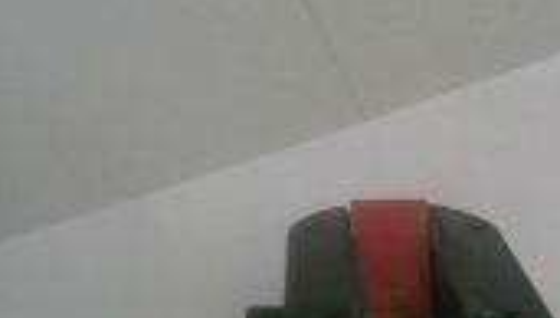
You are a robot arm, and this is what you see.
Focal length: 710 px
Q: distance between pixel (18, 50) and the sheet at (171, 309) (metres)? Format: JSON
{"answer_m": 0.080}
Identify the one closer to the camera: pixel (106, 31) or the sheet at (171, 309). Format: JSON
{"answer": "sheet at (171, 309)"}
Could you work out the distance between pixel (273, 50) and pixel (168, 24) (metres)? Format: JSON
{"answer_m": 0.027}
